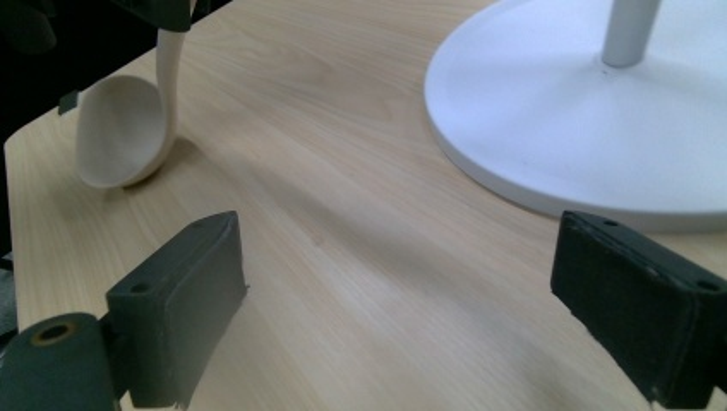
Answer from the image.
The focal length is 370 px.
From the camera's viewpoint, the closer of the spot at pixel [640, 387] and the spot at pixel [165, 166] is the spot at pixel [640, 387].
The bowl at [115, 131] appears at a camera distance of 0.26 m.
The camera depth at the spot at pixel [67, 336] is 0.05 m.
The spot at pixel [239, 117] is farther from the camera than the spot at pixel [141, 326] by 0.23 m.
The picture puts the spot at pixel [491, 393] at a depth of 0.13 m.
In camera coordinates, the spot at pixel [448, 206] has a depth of 0.18 m.
